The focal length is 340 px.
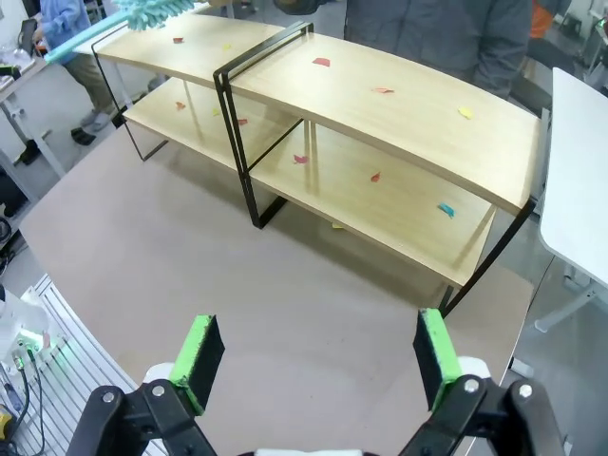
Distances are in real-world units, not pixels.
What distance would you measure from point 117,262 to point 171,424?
0.70 metres

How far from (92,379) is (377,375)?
65.1 cm

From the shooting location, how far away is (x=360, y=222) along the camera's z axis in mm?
510

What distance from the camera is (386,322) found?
1.922 feet

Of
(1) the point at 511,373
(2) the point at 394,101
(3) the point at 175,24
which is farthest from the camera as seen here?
(1) the point at 511,373

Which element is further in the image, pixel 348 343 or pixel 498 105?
pixel 348 343

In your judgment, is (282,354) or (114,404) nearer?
(114,404)

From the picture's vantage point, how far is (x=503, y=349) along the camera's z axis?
536 mm

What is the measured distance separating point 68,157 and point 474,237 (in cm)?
271.7

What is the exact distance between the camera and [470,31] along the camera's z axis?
0.58m

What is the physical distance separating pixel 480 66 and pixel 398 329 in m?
0.59

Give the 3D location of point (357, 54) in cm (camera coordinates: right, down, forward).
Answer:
(8.1, -27.4, 47.2)

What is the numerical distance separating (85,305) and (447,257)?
703mm

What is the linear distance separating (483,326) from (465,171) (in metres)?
0.37

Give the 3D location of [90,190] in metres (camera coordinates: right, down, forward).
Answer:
(-0.579, -0.116, 0.799)

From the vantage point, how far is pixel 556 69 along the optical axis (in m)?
1.16

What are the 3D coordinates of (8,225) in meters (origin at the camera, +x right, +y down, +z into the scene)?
(-2.020, -0.054, 1.708)

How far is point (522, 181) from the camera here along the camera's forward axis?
1.055 feet

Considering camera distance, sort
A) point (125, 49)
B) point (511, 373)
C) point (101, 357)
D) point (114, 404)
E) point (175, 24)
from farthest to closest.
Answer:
point (511, 373) → point (101, 357) → point (175, 24) → point (125, 49) → point (114, 404)

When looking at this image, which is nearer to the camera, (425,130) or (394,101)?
(425,130)

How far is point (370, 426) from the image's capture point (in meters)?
0.49

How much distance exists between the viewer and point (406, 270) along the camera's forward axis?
0.64m

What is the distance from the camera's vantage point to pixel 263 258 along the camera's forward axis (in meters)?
0.67
